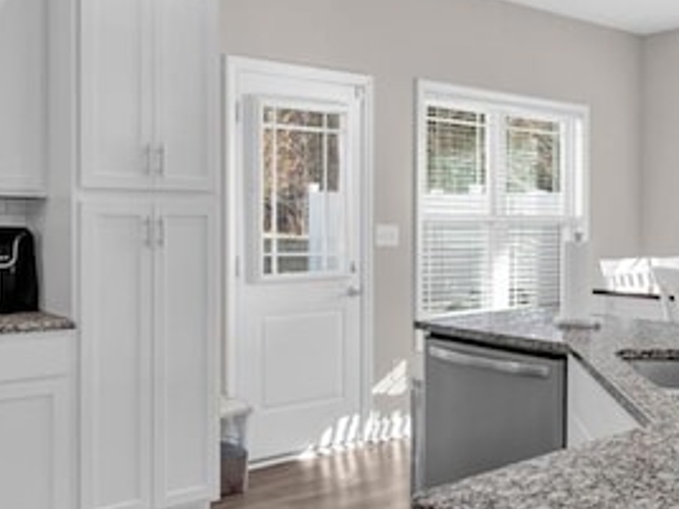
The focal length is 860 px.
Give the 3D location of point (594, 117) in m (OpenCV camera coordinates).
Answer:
(1.84, -0.99, 6.21)

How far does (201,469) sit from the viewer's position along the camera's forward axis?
3553 mm

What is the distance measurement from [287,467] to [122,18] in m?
2.42

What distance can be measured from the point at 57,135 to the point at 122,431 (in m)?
1.17

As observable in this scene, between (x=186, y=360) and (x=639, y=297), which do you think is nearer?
(x=186, y=360)

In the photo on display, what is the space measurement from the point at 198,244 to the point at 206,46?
2.65 feet

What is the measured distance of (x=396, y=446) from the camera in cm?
492

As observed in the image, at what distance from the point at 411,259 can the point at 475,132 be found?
3.26ft

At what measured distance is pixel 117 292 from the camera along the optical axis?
10.9 ft

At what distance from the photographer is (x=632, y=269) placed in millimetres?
5235

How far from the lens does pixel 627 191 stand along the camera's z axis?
257 inches

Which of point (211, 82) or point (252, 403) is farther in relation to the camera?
point (252, 403)

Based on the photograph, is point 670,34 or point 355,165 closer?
point 355,165

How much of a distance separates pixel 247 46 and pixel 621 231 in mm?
3450

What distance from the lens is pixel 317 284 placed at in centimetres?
473

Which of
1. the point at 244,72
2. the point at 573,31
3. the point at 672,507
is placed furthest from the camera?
the point at 573,31

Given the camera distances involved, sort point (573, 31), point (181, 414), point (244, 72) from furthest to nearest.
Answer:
1. point (573, 31)
2. point (244, 72)
3. point (181, 414)

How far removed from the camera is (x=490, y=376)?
2.74 meters

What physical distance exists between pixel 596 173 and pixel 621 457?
5.24 metres

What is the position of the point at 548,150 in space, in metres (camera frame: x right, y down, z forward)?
(1.46, -0.72, 6.00)

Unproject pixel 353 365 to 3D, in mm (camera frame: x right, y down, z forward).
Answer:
(82, 638, 4896)

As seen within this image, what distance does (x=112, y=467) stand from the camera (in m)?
3.31

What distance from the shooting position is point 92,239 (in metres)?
3.27
